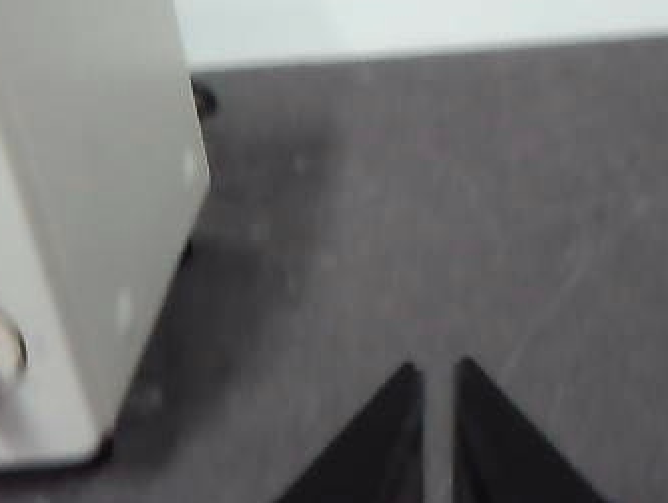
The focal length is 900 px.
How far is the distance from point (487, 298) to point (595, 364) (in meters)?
0.066

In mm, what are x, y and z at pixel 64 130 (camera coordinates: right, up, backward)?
(-86, 39, -299)

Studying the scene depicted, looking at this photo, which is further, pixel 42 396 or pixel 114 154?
pixel 114 154

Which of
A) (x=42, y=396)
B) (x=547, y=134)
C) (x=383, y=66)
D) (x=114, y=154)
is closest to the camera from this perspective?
(x=42, y=396)

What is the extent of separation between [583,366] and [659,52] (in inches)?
15.16

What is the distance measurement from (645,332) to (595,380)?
1.59 inches

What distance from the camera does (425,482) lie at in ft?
1.090

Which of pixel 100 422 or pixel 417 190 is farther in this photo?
pixel 417 190

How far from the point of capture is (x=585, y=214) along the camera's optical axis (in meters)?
0.476

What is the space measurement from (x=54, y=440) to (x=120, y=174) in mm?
97

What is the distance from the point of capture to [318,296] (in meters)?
0.439

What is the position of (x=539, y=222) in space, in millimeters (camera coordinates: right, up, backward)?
(110, 15, -474)

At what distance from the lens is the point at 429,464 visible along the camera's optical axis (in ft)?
1.115

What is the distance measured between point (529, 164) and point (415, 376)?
16.90 inches

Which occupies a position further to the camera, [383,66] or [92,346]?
[383,66]

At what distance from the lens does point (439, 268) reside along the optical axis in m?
0.447

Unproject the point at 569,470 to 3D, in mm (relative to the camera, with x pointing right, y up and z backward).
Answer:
(24, -22, -91)

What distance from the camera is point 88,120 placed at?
1.047 ft

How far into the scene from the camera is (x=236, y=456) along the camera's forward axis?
13.97 inches

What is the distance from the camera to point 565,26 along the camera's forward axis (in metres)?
0.701

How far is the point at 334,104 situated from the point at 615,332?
31.5cm

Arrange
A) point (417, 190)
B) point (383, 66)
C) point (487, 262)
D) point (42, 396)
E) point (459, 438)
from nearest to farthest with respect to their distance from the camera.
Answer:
1. point (459, 438)
2. point (42, 396)
3. point (487, 262)
4. point (417, 190)
5. point (383, 66)

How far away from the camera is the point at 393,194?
518mm
